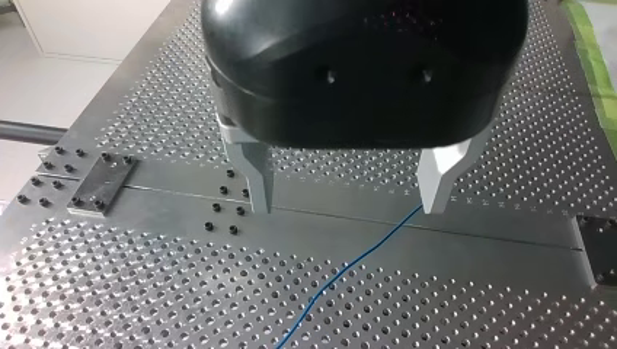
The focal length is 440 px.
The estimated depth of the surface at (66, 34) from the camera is 1.866 metres.
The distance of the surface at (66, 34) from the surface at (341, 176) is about 1.781 metres.
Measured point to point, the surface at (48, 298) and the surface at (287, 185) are 0.296 metres apart.
